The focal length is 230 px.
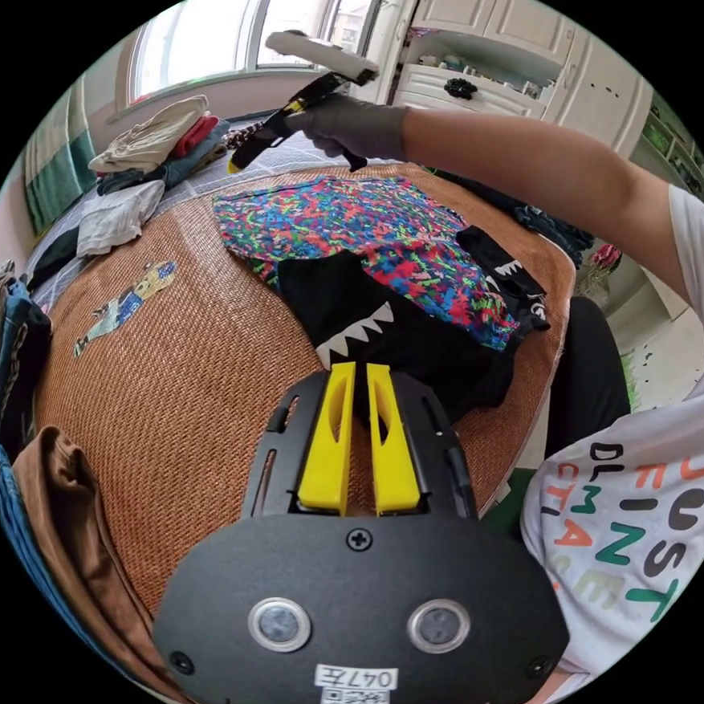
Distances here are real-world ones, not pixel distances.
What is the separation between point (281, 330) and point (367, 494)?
0.800 ft

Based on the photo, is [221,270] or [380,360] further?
[221,270]

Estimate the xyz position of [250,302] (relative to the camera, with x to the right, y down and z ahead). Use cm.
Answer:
(-16.0, -8.0, 33.5)

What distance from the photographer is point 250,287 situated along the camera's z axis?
0.353 metres

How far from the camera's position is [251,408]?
25.3cm

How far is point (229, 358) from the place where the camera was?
0.281 m

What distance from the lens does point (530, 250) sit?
66.5 cm

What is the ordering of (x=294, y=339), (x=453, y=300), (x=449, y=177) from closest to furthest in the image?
(x=294, y=339), (x=453, y=300), (x=449, y=177)

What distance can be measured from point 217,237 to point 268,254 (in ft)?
0.529

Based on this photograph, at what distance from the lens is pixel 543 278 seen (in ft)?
1.910

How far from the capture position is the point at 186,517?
0.166 metres

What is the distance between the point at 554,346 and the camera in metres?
0.437

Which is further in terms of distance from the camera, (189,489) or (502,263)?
(502,263)

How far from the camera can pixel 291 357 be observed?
29.4 cm

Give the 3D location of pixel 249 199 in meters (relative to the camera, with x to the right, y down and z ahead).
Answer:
(-0.291, -0.430, 0.517)

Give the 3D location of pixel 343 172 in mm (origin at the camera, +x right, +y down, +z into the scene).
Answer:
(-39, -695, 720)

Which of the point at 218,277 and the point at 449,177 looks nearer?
the point at 218,277

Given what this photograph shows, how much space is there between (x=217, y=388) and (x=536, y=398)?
0.549 metres

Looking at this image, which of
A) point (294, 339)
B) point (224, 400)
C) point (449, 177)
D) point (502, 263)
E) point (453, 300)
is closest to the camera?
point (224, 400)

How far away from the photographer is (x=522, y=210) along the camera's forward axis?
79.6cm

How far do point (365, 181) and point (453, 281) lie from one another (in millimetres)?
547

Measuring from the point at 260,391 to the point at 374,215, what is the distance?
0.525 meters

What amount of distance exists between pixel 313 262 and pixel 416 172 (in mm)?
953
